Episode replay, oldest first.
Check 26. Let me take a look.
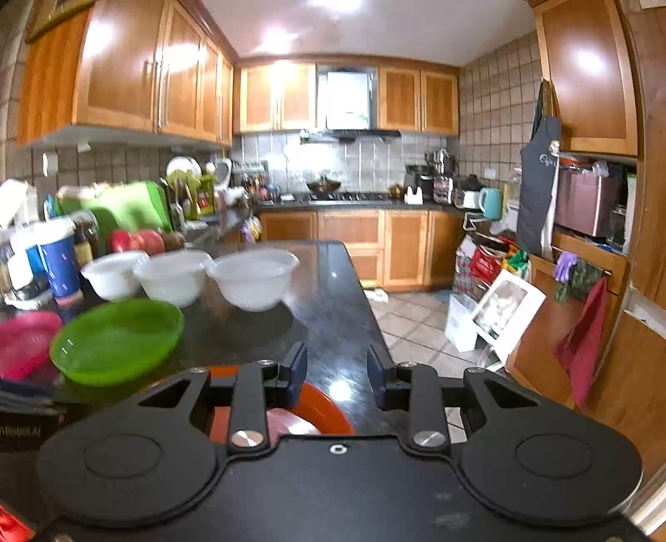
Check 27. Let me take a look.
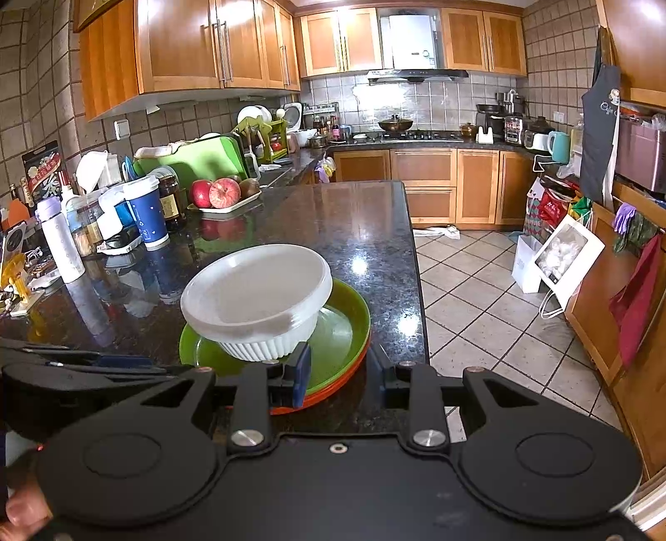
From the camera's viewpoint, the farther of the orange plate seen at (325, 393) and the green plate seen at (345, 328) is the green plate.
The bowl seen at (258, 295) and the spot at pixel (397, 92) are 325 cm apart.
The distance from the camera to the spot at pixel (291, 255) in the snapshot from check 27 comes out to 31 cm.
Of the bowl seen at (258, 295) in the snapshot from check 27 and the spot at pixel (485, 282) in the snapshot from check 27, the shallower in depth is the bowl seen at (258, 295) in the snapshot from check 27.
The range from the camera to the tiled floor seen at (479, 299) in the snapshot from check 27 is 195 cm.
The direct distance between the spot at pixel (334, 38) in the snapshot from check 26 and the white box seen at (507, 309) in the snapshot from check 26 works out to 243 cm.
